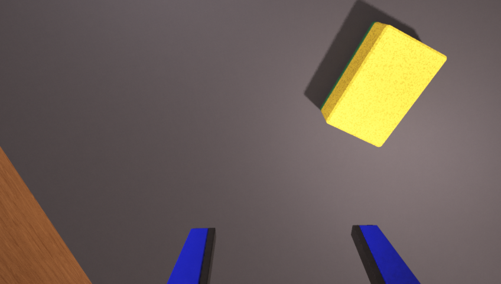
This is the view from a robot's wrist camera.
Q1. Want to know: the spot at (91,61) or the sponge located at (380,83), nearer the gripper tips?
A1. sponge located at (380,83)

Q2. The spot at (74,8) - right of the hand or not? Answer yes or no.
A2. No.

Q3. Tool frame: the spot at (74,8)'s up/down offset from the tool axis (centimeters)? Leave out the unit. Count up as positive.
A3. 6

Q4. how much further forward from the gripper tips to the spot at (273,223)
Give it in centimeters. Leave out the unit.
A4. 25

Q5. How far past the fingertips, in the pointing direction, is the spot at (74,8) (centimeters)? Leave out the unit.
A5. 25

